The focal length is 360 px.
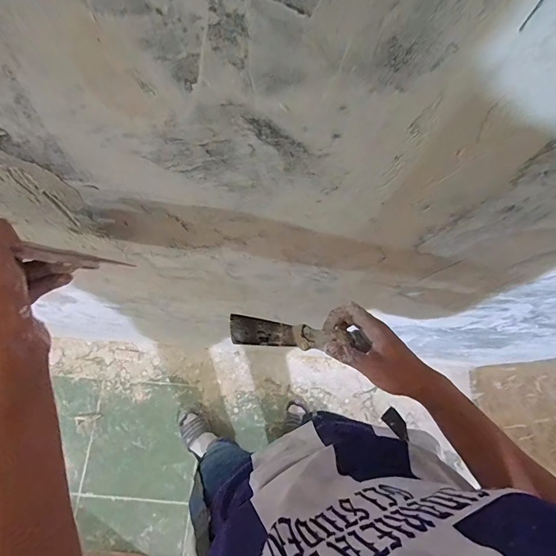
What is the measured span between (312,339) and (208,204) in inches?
8.27

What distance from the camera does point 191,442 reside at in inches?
52.94

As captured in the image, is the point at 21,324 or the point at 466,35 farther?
the point at 21,324

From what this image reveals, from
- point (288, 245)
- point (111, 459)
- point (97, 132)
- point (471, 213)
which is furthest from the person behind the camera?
point (111, 459)

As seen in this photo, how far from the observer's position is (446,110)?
0.615 feet

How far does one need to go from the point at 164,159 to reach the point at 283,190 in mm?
88

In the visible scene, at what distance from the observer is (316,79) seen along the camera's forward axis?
17.6 centimetres

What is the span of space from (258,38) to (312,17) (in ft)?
0.08

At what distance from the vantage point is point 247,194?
28.9 centimetres

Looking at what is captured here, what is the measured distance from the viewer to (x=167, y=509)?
132.2 cm

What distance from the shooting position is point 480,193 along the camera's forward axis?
10.32 inches

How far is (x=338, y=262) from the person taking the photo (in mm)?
426

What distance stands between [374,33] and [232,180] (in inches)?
5.66

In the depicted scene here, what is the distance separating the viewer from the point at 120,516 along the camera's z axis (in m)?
1.32

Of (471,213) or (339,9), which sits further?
(471,213)

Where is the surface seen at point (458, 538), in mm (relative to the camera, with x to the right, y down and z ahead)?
(109, 157, 220)

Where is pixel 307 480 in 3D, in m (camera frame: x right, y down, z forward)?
(0.030, 0.209, 0.375)

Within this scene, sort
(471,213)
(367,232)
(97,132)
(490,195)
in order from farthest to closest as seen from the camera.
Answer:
(367,232) > (471,213) > (490,195) > (97,132)

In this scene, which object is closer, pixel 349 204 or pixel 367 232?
pixel 349 204

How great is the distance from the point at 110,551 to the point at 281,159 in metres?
1.58

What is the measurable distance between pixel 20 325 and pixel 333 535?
277 mm

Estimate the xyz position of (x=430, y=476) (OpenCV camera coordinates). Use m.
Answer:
(0.173, 0.224, 0.411)

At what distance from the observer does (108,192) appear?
30.6cm
